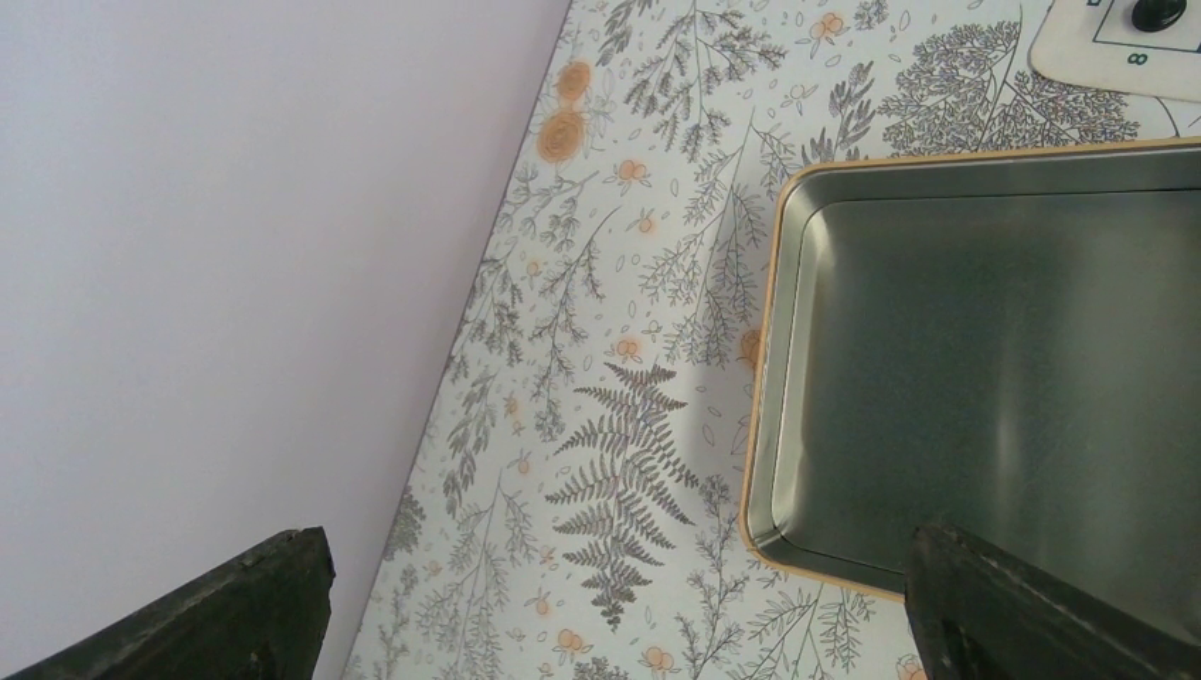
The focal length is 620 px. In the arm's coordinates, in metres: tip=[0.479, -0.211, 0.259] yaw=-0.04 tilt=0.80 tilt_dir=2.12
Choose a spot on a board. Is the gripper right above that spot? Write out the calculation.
Board: at (1094, 53)
Going straight down, the gripper lands at: (865, 493)
Gap right in the picture ≈ 0.117 m
Gap up in the picture ≈ 0.197 m
Picture right, in the arm's axes = (cos(yaw), sin(yaw)) = (cos(-0.04), sin(-0.04)) = (0.999, -0.040)
Picture up, in the arm's axes = (-sin(yaw), cos(yaw)) = (0.040, 0.999)
Move = gap right × picture right + gap up × picture up = 0.117 × (0.999, -0.040) + 0.197 × (0.040, 0.999) = (0.125, 0.192) m
Target = tip + move = (0.479, -0.211) + (0.125, 0.192) = (0.604, -0.019) m
Distance to move = √(0.125² + 0.192²) = 0.229 m
Lined up (within 0.02 m)? 0.229 ≥ 0.02, so no
